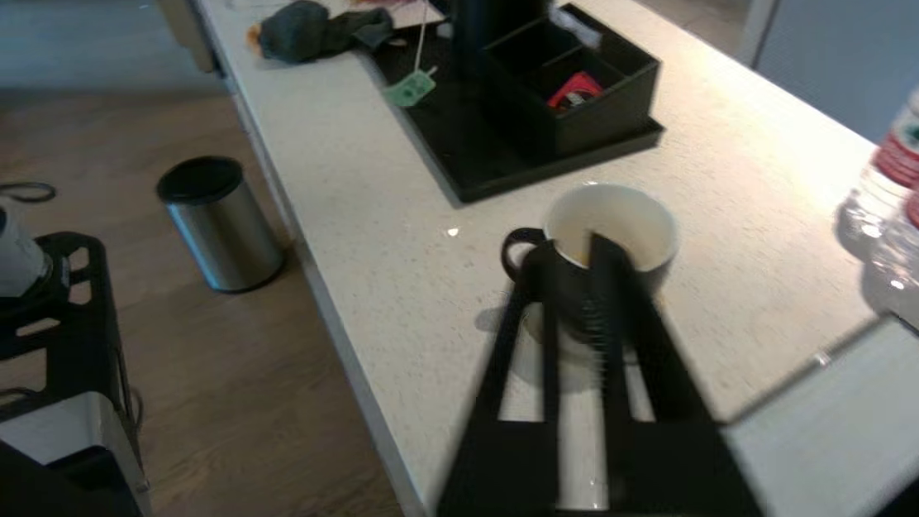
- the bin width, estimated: 20.6 centimeters.
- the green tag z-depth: 62.2 centimeters.
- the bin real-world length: 38.2 centimeters.
